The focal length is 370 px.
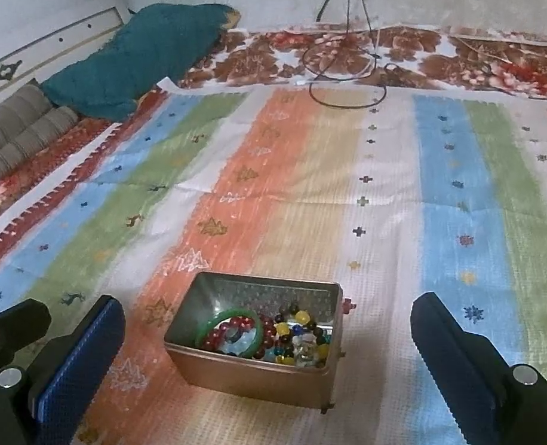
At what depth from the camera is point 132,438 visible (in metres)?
0.267

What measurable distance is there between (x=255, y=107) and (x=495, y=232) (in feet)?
1.796

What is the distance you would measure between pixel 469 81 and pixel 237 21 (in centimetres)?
78.2

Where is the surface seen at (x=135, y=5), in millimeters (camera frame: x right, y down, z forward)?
(-541, -833, 1177)

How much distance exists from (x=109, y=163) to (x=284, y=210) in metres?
0.395

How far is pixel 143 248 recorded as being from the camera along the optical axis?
0.468 m

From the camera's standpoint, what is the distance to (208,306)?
362 mm

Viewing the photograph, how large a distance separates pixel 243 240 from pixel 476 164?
1.264ft

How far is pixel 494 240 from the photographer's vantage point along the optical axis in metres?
0.400

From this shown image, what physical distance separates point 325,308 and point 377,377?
0.266 ft

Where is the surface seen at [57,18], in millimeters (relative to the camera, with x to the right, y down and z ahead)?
(-730, -670, 936)

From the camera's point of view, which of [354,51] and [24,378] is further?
[354,51]

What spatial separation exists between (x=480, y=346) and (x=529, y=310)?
0.331 metres

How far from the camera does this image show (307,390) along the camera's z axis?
268 mm

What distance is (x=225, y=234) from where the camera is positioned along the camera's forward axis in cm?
47.3

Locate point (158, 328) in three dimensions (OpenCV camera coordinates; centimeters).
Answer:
(-12.1, 11.2, 36.5)

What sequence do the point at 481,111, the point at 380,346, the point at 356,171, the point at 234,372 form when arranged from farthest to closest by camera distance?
the point at 481,111, the point at 356,171, the point at 380,346, the point at 234,372

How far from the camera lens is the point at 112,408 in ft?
0.956

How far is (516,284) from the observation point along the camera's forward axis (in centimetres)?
34.7

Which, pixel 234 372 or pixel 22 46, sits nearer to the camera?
pixel 234 372

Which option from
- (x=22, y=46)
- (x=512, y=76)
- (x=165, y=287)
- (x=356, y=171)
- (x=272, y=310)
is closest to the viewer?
(x=272, y=310)

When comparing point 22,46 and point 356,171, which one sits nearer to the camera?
point 356,171

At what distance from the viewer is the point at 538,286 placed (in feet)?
1.104
